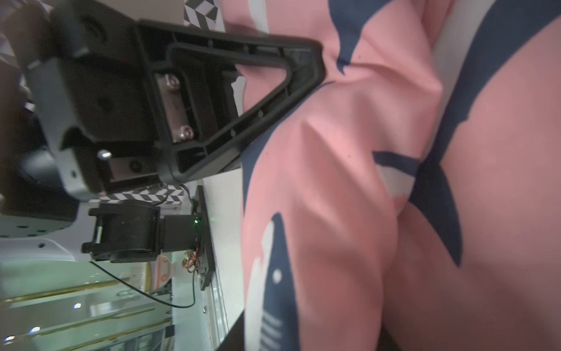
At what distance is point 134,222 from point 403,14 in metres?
0.40

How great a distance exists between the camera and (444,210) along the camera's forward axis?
6.7cm

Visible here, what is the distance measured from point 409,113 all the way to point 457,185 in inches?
1.16

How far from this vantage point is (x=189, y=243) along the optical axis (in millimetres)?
384

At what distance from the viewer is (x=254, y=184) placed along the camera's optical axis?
0.224 feet

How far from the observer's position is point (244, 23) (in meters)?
0.09

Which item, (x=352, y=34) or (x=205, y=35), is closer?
(x=352, y=34)

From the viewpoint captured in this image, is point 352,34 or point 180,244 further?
point 180,244

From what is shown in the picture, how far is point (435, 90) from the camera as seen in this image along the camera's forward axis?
0.169ft

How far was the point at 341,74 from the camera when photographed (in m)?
0.06

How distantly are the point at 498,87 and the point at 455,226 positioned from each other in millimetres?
40

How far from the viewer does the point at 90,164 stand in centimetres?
8.0

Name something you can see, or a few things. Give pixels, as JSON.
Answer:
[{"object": "shorts", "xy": [333, 182]}]

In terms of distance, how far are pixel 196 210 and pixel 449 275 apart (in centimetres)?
42.4

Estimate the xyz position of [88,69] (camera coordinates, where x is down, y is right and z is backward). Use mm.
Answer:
(-38, -73, -73)

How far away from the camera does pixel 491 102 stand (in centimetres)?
5.4

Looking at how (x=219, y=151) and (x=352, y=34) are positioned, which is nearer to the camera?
(x=352, y=34)

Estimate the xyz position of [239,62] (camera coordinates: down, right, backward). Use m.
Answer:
(-0.048, -0.020, -0.088)
